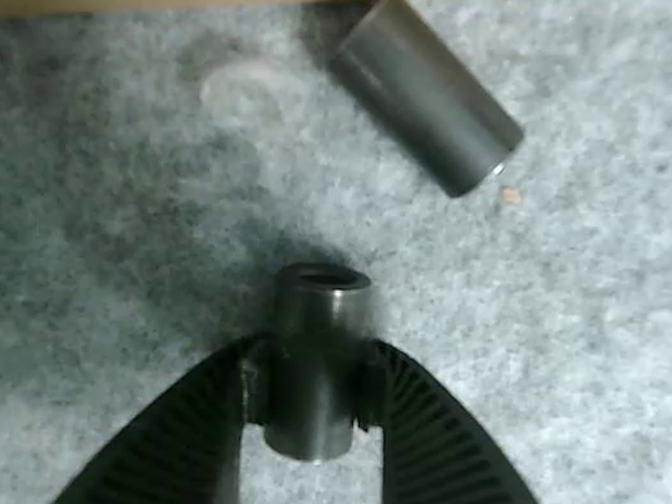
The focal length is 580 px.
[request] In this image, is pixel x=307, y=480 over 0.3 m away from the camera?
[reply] no
